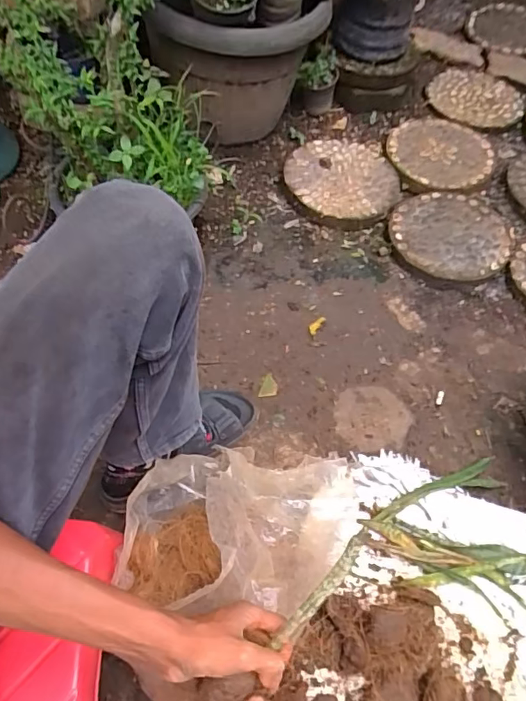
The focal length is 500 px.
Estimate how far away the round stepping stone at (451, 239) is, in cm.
106.3
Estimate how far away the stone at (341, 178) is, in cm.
110.9
